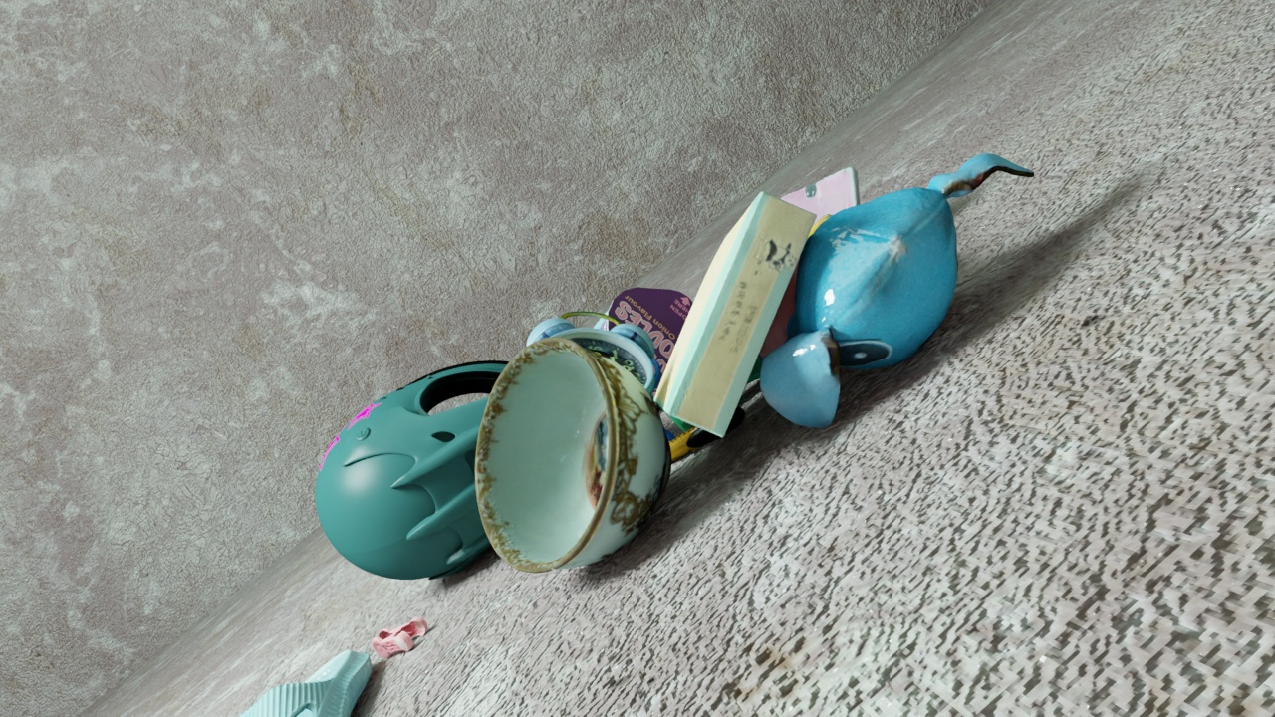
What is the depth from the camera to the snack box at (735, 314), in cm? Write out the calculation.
Edge pixels: (780, 200), (685, 424)
Real span across the view ≈ 16.6 cm
Span in the image = √((780 − 685)² + (424 − 200)²) = 243 px
Focal length ≈ 910 px
Depth = focal length × real span / span in the image = 910 × 16.6 / 243 = 62.2 cm
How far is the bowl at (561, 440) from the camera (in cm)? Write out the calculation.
Edge pixels: (563, 337), (563, 569)
Real span across the view ≈ 16.2 cm
Span in the image = 569 − 337 = 232 px
Depth = focal length × real span / span in the image = 910 × 16.2 / 232 = 63.5 cm
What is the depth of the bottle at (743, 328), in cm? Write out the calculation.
Edge pixels: (780, 200), (685, 425)
Real span across the view ≈ 19.9 cm
Span in the image = √((780 − 685)² + (425 − 200)²) = 244 px
Depth = focal length × real span / span in the image = 910 × 19.9 / 244 = 74.2 cm
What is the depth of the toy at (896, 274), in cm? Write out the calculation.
Edge pixels: (978, 154), (808, 427)
Real span across the view ≈ 21.3 cm
Span in the image = √((978 − 808)² + (427 − 154)²) = 322 px
Depth = focal length × real span / span in the image = 910 × 21.3 / 322 = 60.2 cm
